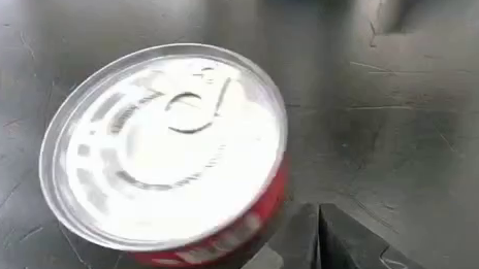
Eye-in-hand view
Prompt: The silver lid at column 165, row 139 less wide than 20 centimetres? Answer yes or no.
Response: yes

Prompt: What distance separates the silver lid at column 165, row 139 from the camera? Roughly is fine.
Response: 12 centimetres

